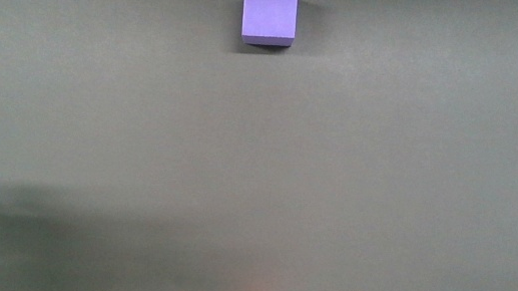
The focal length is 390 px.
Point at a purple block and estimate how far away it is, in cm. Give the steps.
Pixel: (270, 18)
Opposite edges: (244, 12), (296, 15)
Size in pixels = sqrt((296 - 244)^2 + (15 - 12)^2) = 52 px
Physical size: about 6.0 cm
Depth = focal length * physical size / size in pixels = 390 * 6.0 / 52 = 45.0 cm
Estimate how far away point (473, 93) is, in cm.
49.6
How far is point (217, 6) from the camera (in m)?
0.502
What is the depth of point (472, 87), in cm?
49.5
